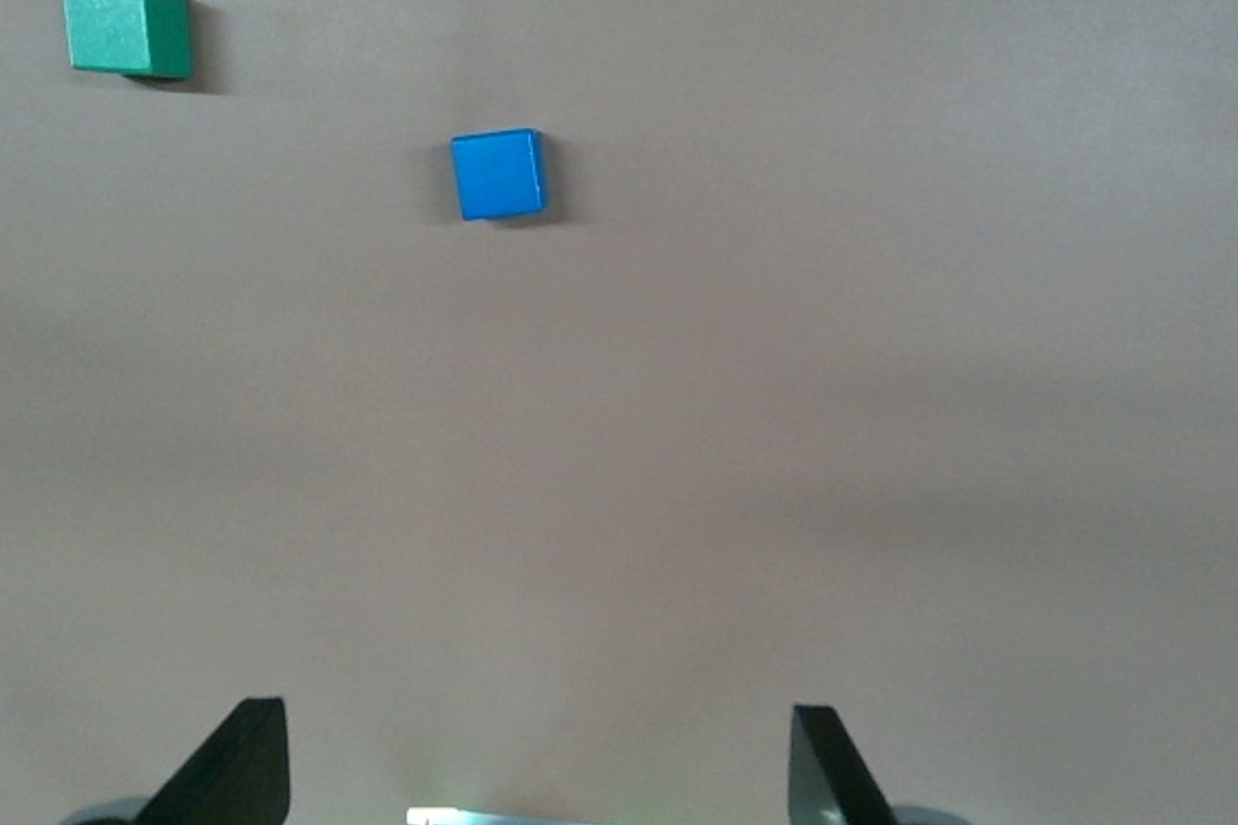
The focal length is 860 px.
[INFO] the blue block at <498, 164> camera depth: 52 cm
[INFO] the blue block at <498, 164> measured width: 5 cm
